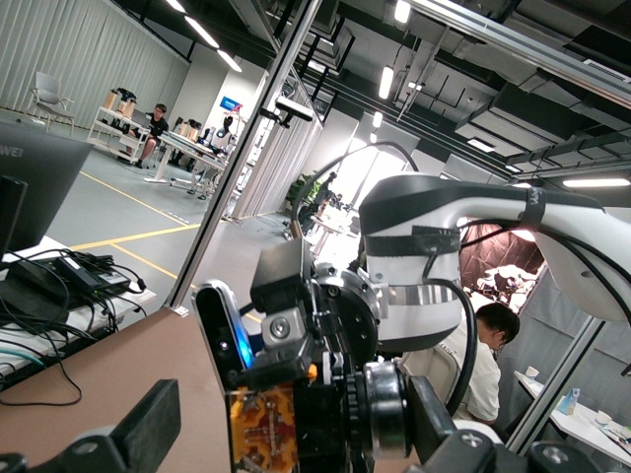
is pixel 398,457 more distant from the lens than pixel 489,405 no
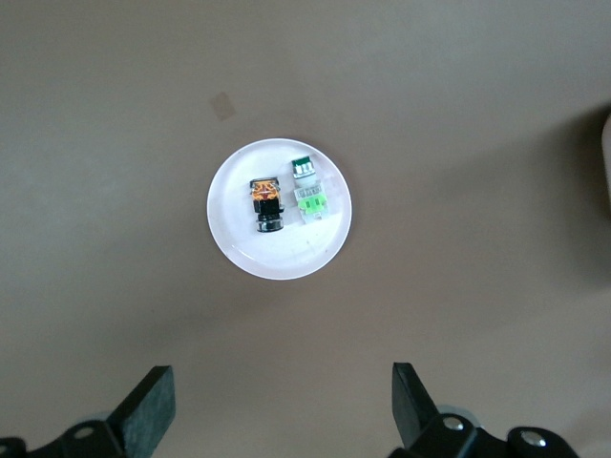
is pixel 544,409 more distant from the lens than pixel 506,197 yes
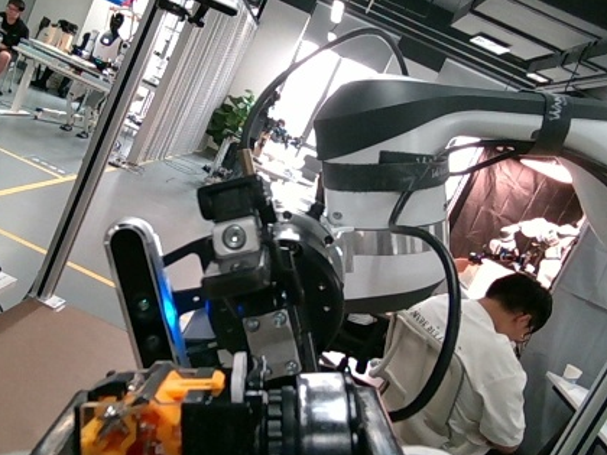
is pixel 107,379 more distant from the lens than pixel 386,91 no
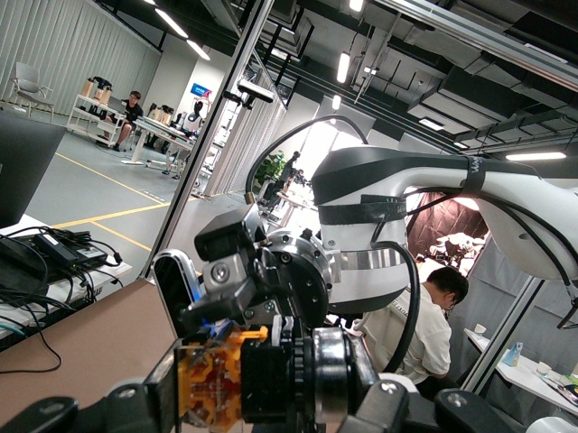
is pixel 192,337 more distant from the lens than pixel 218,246 no
